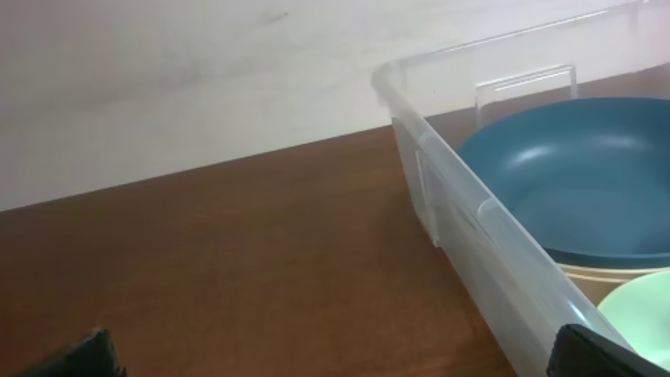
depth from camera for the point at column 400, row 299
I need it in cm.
I'd say 34.4 cm.
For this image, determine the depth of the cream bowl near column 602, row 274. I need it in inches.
9.3 in, roughly.
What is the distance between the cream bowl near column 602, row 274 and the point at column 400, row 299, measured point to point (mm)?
Around 146 mm, point to point.
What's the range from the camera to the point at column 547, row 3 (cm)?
I'd say 56.4 cm.
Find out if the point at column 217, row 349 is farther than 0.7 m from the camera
no
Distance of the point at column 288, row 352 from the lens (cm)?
About 32.3 cm from the camera.
